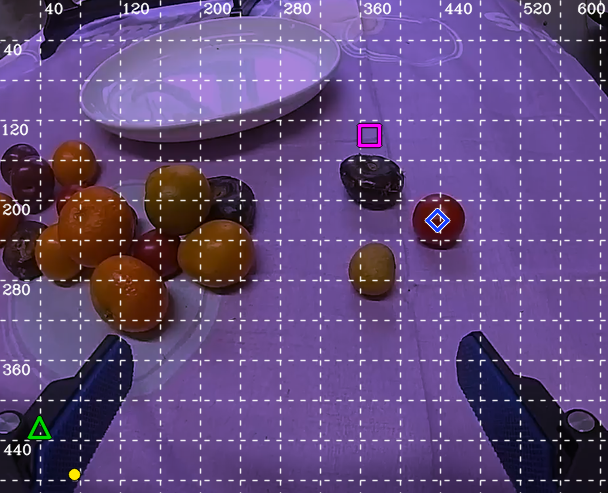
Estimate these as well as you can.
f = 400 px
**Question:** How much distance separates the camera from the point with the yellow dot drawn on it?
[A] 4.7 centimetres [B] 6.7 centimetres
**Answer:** [B] 6.7 centimetres

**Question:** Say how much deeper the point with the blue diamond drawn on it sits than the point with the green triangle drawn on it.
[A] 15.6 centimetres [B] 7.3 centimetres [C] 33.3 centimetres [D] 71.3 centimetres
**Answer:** [A] 15.6 centimetres

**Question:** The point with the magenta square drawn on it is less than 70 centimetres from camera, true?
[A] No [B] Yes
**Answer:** [B] Yes

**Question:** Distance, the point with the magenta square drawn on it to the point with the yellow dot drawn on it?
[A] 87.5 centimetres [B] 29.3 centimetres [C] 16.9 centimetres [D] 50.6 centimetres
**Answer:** [B] 29.3 centimetres

